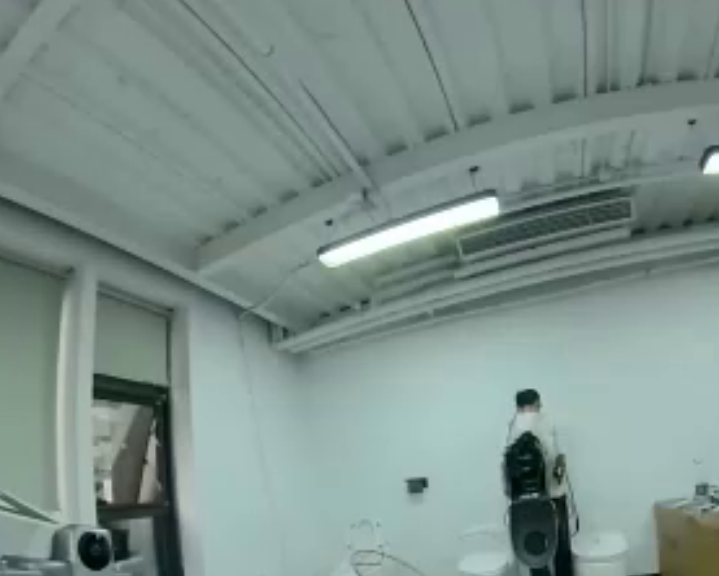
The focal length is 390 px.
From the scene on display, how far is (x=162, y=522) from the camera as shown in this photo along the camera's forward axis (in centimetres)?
220.3

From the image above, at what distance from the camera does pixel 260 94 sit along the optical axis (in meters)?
1.950

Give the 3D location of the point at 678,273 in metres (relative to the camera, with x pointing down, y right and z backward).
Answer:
(-0.317, 2.669, -2.953)

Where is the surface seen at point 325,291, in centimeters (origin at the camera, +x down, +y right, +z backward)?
(2.9, -31.1, -371.9)

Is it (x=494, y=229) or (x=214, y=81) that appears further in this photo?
(x=494, y=229)

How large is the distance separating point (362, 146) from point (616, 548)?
285.1 centimetres

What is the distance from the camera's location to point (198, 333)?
2902 mm

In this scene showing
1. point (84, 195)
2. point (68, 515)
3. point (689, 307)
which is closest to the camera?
point (68, 515)

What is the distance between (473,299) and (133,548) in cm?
334.2

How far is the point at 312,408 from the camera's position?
12.424 ft

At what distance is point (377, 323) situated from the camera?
137.97 inches

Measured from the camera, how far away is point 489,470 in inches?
114.27

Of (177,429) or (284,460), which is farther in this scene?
(284,460)

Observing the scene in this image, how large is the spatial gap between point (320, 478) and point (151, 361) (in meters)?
1.935

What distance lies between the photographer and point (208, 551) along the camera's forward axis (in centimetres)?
212.4

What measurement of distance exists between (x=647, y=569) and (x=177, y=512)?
3.624 metres

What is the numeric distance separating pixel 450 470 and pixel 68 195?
3.367 m

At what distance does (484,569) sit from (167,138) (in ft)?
10.440

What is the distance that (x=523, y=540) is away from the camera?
6.416 ft

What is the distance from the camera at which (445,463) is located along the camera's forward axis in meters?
3.070

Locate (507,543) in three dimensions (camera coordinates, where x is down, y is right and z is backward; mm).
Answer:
(1819, 1152, -2384)

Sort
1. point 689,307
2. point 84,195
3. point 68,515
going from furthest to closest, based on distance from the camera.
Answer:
point 689,307
point 84,195
point 68,515
